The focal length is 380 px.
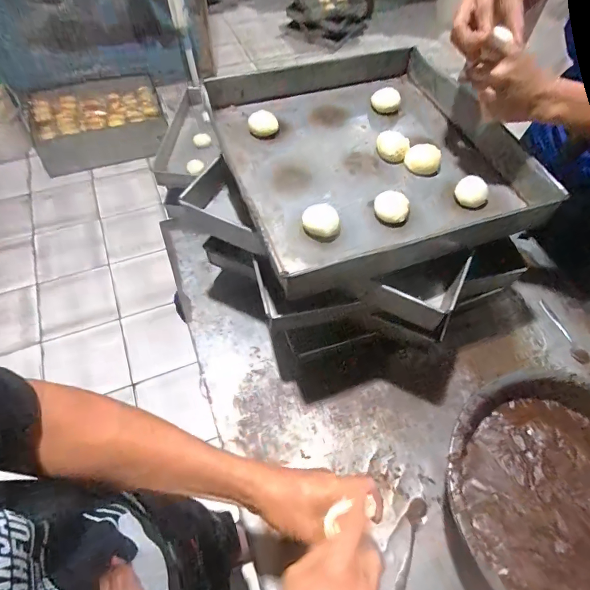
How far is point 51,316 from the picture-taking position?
1.609 m

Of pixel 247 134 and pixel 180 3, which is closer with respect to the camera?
pixel 247 134

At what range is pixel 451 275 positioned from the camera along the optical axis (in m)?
0.595

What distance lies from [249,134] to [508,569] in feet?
2.565

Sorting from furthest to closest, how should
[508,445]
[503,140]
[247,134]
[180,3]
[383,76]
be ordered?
1. [180,3]
2. [383,76]
3. [247,134]
4. [503,140]
5. [508,445]

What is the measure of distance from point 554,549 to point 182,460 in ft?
1.647

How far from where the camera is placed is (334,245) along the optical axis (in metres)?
0.602

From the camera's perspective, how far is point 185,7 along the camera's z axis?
1.999m

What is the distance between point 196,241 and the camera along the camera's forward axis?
85.6 centimetres

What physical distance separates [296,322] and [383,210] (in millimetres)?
220

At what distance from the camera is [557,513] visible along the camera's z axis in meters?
0.529

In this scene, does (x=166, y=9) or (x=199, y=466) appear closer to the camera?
(x=199, y=466)

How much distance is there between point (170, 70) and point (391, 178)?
2335mm

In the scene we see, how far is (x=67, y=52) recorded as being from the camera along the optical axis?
214.5 cm

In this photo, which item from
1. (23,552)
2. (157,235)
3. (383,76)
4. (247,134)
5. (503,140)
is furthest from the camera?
(157,235)

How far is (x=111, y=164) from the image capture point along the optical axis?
2232mm

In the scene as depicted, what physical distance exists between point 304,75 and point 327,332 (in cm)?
50.3

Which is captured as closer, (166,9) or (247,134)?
(247,134)

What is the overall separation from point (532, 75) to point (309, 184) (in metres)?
0.345

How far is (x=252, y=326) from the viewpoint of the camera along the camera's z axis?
0.762 metres

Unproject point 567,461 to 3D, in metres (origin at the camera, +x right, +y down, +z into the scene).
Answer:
(0.402, 0.245, 0.568)

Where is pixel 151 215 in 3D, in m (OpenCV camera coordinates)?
(-0.703, -0.390, 1.884)

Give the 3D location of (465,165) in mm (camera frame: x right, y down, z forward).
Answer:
(318, -242, 719)
